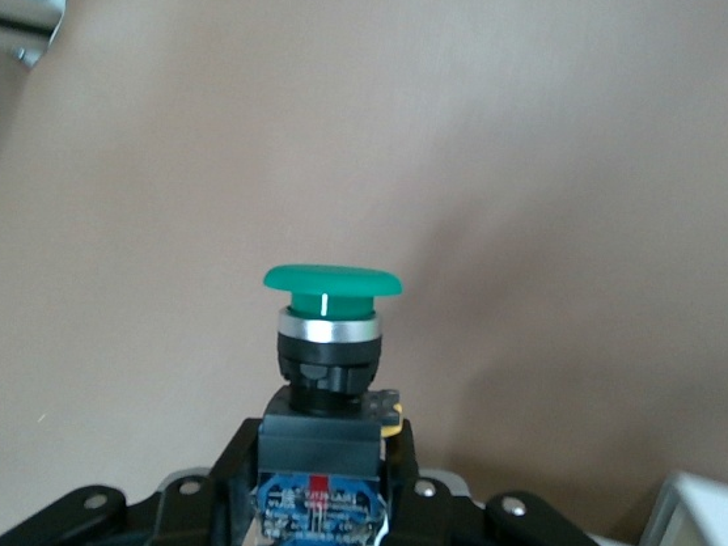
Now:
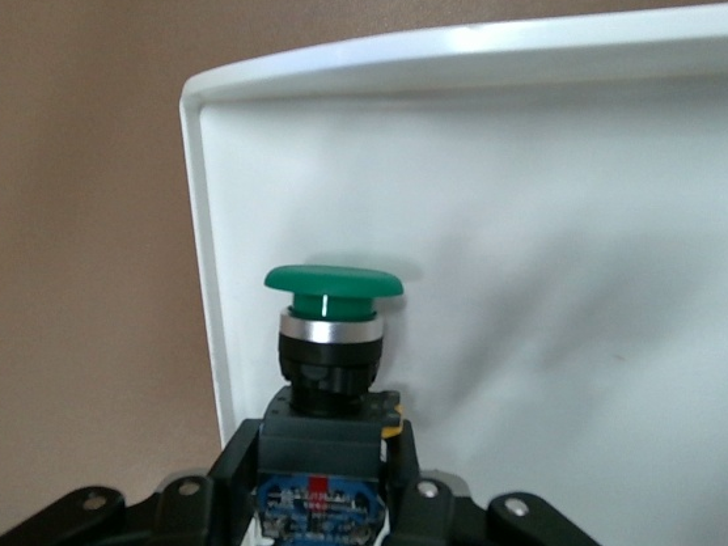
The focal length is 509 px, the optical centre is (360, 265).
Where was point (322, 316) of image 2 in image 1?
moved
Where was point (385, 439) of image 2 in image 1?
on the gripper
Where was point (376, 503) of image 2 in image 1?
moved
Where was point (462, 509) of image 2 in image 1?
on the gripper
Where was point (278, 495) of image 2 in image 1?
moved
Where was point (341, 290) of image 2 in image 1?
moved
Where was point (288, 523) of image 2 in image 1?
moved
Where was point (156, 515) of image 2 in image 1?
on the gripper
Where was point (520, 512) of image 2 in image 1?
on the gripper
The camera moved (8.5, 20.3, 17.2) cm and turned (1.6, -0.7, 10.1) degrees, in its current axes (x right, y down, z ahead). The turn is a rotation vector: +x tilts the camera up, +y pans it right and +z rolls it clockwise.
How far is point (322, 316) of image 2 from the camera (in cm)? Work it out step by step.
Same point in image 1: it moved, so can't triangulate
Estimated depth ≈ 14.9 cm
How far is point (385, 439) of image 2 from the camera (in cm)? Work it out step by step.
Same point in image 1: it moves with the camera, so can't triangulate
Estimated depth ≈ 14.1 cm
